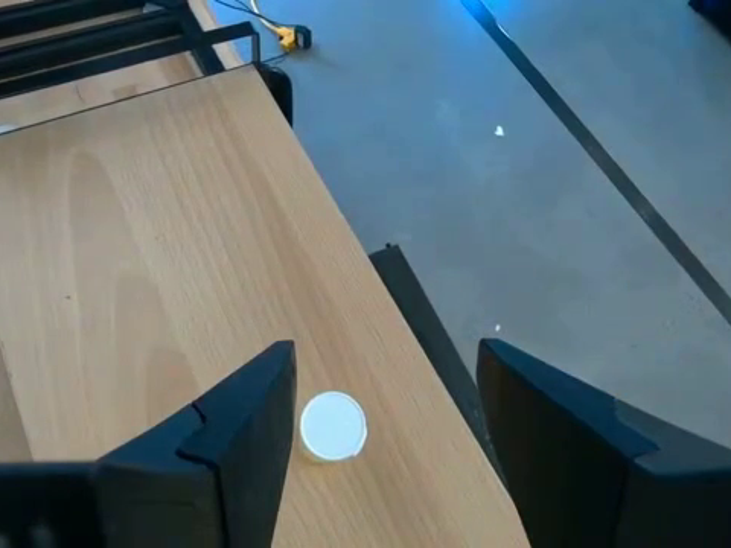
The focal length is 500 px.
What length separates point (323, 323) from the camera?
0.900ft

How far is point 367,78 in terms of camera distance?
5.683ft

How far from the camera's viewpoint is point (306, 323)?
27.2cm

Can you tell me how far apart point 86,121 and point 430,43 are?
1.782 m

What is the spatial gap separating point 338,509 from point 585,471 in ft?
0.642

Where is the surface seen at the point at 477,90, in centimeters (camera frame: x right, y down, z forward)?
(40.1, -66.1, 178.7)

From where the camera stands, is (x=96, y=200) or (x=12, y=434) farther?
(x=12, y=434)

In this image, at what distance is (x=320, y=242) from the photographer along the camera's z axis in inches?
11.57

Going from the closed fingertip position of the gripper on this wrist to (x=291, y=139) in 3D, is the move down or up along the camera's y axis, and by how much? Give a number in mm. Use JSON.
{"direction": "up", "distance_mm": 107}

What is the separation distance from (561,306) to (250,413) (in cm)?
152.0

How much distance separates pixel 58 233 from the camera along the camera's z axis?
0.884 feet

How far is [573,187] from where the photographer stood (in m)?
1.668

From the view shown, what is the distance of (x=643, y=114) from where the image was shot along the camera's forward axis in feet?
6.139

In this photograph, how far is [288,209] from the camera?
300 millimetres

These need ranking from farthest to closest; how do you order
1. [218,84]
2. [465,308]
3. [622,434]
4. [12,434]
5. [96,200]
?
[465,308] > [12,434] > [218,84] > [96,200] > [622,434]

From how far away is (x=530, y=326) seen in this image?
1425 mm

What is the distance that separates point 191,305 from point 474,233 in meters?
1.339

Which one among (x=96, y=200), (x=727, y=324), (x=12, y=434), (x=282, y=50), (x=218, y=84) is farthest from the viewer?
(x=282, y=50)

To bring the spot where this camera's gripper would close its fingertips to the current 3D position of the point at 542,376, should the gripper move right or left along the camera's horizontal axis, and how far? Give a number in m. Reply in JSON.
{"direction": "right", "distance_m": 0.024}

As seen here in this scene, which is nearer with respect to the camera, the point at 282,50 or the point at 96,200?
the point at 96,200

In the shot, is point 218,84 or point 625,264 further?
point 625,264

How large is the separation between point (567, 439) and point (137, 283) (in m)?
0.248

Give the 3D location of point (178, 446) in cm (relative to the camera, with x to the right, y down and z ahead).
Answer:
(-2.3, 2.2, 6.1)

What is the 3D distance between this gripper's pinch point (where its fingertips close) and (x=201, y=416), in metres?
0.050

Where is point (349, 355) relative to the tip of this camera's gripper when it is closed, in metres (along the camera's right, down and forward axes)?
(-0.016, 0.026, 0.161)

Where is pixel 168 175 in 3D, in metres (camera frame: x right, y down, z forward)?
(-0.120, -0.060, 0.296)

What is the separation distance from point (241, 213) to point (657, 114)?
205.3 cm
